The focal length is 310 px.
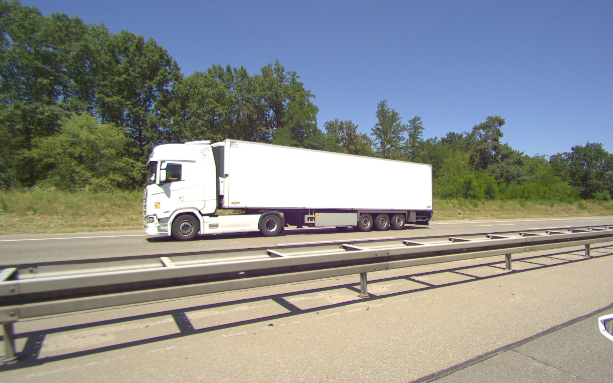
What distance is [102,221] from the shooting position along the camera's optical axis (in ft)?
63.4

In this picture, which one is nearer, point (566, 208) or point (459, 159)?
point (459, 159)

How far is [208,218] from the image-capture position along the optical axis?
43.7 feet

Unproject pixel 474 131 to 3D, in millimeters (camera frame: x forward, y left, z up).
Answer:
(61699, -32443, 11845)

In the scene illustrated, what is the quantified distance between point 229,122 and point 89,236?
2536cm

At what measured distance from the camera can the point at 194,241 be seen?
38.8 feet

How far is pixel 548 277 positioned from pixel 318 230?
435 inches

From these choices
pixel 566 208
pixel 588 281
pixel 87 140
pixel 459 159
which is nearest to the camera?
pixel 588 281

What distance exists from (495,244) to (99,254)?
31.9 ft

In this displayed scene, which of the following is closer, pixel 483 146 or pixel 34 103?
pixel 34 103

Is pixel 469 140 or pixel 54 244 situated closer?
pixel 54 244

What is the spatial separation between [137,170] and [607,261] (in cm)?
3612

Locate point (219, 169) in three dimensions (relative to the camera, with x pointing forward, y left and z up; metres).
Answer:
(13.68, 3.89, 1.02)

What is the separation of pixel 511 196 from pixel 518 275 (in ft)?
180

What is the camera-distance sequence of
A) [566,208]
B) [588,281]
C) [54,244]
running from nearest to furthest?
[588,281] < [54,244] < [566,208]

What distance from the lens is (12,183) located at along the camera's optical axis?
21500 millimetres

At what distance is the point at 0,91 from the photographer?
2791 cm

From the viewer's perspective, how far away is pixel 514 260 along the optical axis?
7.61 meters

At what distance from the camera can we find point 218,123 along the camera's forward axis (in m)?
36.5

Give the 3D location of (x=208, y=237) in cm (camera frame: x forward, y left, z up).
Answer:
(1291, 415, -175)

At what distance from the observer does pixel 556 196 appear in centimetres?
5811

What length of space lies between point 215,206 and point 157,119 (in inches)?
959

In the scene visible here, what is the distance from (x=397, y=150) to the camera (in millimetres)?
51809
